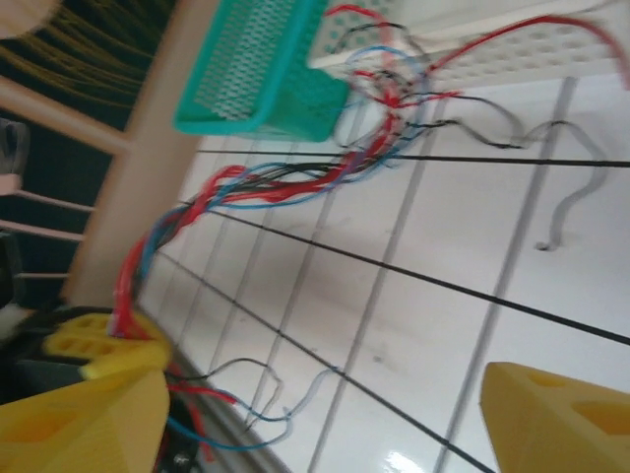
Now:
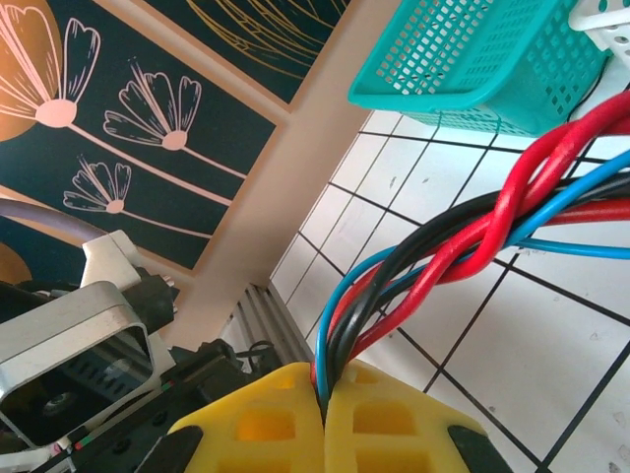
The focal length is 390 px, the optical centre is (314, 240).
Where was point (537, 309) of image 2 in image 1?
[330, 268]
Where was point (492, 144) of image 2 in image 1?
[291, 150]
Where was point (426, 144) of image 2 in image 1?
[247, 155]
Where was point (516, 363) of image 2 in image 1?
[322, 309]
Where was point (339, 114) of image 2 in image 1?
[177, 137]
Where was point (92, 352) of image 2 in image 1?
moved
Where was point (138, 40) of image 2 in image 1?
out of view
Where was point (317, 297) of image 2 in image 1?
[182, 305]
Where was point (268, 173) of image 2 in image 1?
[116, 202]
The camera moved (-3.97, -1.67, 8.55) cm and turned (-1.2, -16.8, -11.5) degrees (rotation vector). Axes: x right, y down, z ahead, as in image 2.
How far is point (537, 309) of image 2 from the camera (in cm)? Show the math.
Same point in image 1: (330, 268)
Lens distortion: small
With the camera's turn undone = (330, 268) rotated by (1.2, 16.8, 11.5) degrees = (443, 276)
Disparity in x = 443 - 537 = -94 px
Pixels from centre = 443 - 314 = 129 px
Depth = (focal length * move right - pixels from centre * move ahead) / disparity = (390 * (-3.97) - 129 * 8.55) / (-94) = (-1548.3 - 1102.95) / (-94) = -2651.25 / (-94) = 28.2 cm
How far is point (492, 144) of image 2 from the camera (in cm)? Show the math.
Same point in image 1: (291, 150)
Lens distortion: small
With the camera's turn undone = (291, 150) rotated by (1.2, 16.8, 11.5) degrees = (427, 147)
Disparity in x = 427 - 492 = -65 px
Pixels from centre = 427 - 314 = 113 px
Depth = (focal length * move right - pixels from centre * move ahead) / disparity = (390 * (-3.97) - 113 * 8.55) / (-65) = (-1548.3 - 966.15) / (-65) = -2514.45 / (-65) = 38.7 cm
